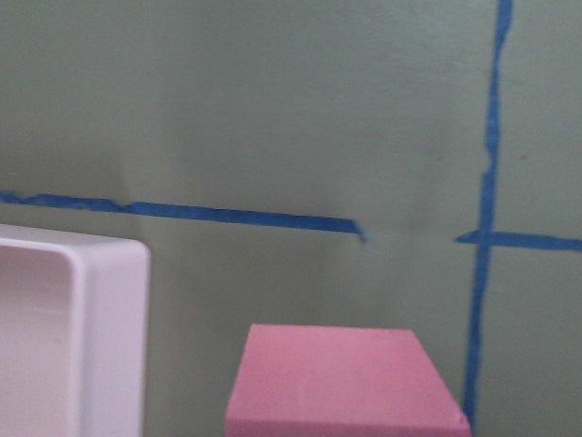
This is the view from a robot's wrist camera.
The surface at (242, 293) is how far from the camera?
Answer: ~0.326 meters.
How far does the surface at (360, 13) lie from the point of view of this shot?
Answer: ~0.303 meters.
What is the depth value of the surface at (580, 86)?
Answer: ~0.288 meters.
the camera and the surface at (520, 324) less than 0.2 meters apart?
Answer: No.
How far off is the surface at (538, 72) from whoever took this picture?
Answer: ~0.290 meters.
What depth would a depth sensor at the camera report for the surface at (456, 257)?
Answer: ~0.304 meters.
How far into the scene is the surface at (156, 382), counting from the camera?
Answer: ~0.339 meters.
